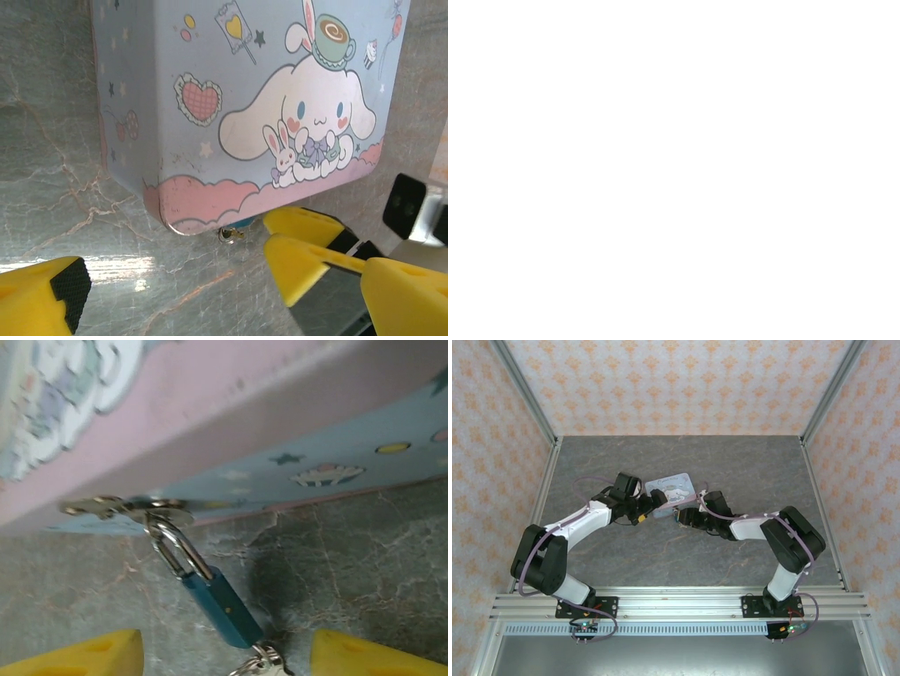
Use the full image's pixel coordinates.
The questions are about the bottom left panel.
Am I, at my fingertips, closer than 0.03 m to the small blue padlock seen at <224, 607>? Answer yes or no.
Yes

